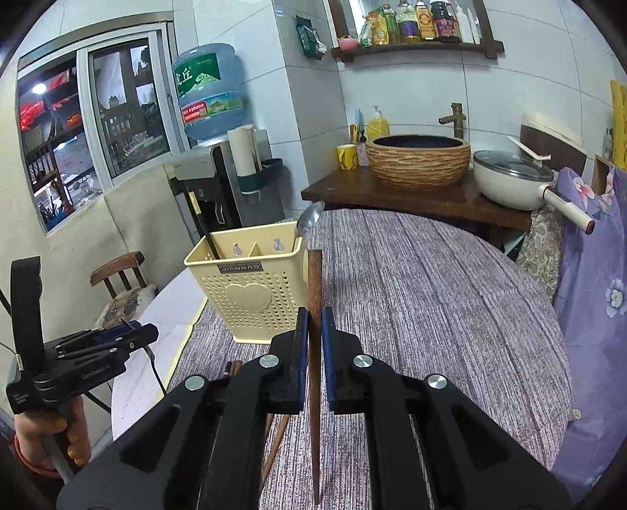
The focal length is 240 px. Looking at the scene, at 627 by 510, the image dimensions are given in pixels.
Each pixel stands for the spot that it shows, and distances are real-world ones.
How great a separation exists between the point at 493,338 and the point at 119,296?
105.0 cm

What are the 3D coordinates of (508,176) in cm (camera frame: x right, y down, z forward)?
(50.1, -19.8, 44.7)

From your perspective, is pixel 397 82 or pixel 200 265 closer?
pixel 200 265

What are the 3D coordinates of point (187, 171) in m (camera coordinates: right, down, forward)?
(-0.491, -0.315, 0.804)

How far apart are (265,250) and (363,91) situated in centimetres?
100.9

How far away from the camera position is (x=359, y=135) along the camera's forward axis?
1.013m

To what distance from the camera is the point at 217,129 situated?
752mm

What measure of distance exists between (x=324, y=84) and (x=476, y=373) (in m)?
1.089

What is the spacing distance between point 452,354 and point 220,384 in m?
0.294

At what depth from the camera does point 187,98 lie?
64.6 centimetres

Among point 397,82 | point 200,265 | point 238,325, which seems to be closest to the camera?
point 200,265

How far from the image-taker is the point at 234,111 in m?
0.748

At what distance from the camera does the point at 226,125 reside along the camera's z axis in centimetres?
76.2

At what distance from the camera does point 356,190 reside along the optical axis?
2.556 feet

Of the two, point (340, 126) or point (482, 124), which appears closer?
point (482, 124)

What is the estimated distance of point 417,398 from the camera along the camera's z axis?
0.059 metres

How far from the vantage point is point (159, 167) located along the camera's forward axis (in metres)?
0.826

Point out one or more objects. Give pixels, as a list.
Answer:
- wooden chopstick [315,283]
